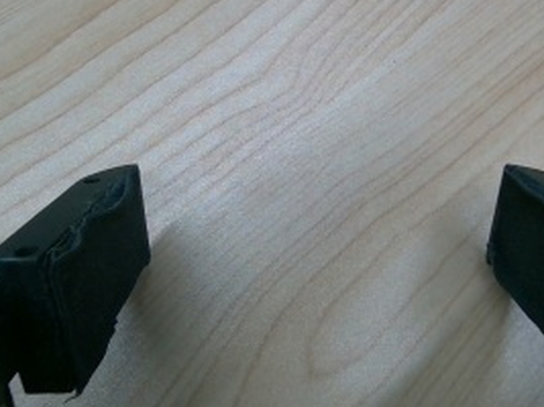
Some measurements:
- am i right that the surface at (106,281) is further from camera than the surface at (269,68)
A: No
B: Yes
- A
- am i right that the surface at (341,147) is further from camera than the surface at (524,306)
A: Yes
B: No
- A
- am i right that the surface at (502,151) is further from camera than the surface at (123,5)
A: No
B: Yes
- A
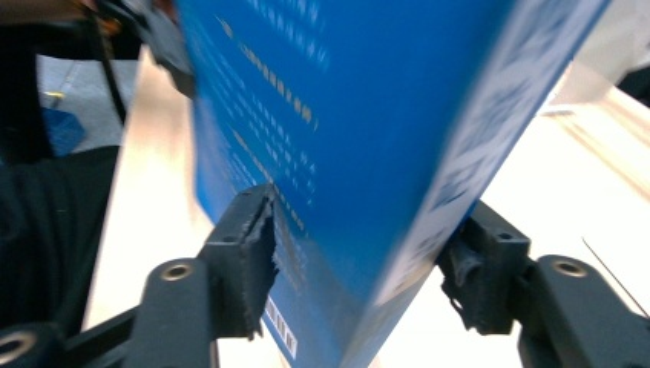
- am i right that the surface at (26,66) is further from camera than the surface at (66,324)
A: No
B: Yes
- B
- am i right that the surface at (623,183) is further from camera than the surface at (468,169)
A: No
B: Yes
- B
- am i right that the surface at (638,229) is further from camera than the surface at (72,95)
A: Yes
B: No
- B
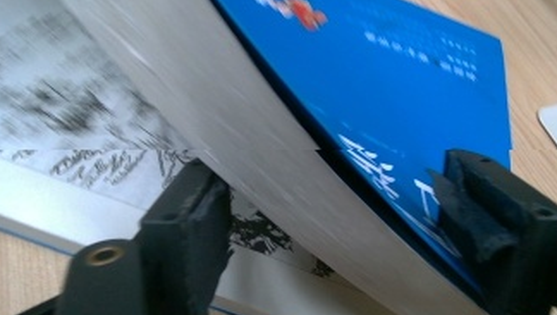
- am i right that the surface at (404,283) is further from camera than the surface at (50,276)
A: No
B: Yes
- A
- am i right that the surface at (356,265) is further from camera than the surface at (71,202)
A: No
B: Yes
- A
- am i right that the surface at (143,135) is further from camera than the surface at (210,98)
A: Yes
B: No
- A
